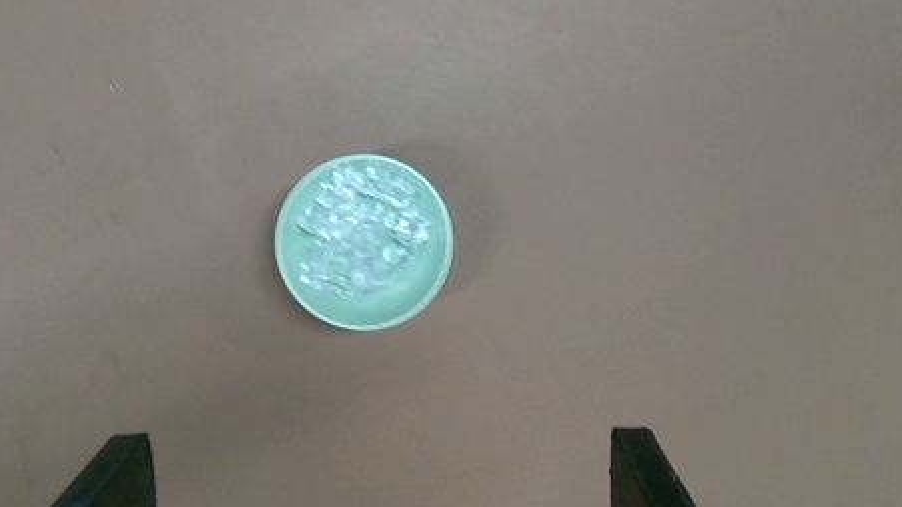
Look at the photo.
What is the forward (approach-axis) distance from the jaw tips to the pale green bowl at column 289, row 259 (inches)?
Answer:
16.9 inches
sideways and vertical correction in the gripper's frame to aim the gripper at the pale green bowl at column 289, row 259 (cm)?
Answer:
left 9.7 centimetres, down 6.6 centimetres
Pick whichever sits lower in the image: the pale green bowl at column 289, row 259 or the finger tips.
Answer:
the finger tips
